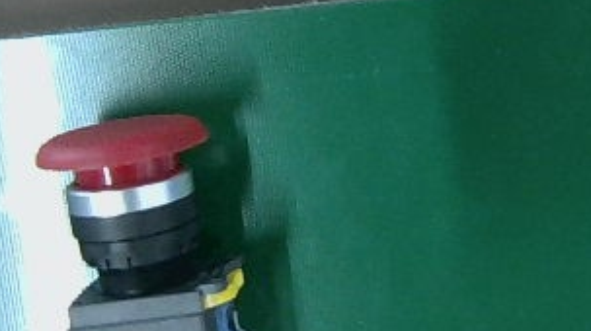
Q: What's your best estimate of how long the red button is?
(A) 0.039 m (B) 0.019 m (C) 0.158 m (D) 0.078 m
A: A
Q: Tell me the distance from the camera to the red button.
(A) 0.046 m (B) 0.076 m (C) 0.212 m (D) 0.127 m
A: C
